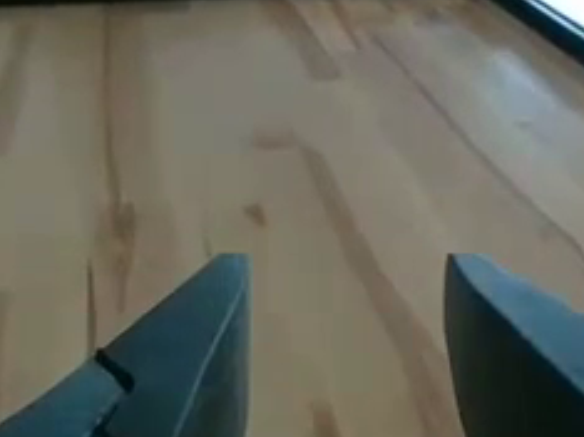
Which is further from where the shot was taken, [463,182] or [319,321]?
[463,182]

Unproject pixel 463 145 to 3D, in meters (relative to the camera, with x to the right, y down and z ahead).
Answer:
(0.102, -0.044, 0.482)

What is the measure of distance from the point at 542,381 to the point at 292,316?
0.868 ft

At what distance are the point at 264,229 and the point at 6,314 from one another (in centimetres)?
12.6

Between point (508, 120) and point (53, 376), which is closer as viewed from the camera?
point (53, 376)

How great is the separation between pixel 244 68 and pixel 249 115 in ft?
0.275

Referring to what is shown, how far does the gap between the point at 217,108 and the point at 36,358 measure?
243 mm

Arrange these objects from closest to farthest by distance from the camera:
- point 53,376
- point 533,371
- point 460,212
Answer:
point 533,371 < point 53,376 < point 460,212

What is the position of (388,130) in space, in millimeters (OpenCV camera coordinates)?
(59, -55, 496)

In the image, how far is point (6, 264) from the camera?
37.0 centimetres

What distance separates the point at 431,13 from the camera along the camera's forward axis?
0.697 metres

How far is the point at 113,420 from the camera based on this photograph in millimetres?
65

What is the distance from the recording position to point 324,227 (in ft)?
1.321

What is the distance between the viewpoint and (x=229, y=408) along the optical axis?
86mm

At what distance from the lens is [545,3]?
0.672 meters

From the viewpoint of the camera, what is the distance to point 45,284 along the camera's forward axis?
1.174 ft

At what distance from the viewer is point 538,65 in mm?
595

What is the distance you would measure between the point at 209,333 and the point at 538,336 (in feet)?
0.110

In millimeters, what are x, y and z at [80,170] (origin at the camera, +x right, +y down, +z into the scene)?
(-116, -27, 444)

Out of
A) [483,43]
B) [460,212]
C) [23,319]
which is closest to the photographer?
[23,319]

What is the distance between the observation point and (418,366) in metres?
0.319

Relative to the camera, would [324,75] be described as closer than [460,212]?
No
